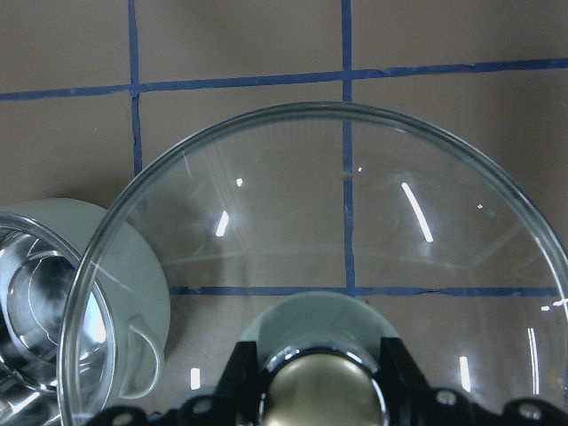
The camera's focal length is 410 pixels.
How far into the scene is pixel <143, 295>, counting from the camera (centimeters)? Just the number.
41.2

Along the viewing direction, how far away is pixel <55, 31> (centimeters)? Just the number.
48.2

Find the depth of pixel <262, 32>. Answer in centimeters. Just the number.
45.2

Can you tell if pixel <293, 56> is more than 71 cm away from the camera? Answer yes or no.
no

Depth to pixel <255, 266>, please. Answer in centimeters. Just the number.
46.9

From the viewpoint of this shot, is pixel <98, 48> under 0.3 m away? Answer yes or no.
no

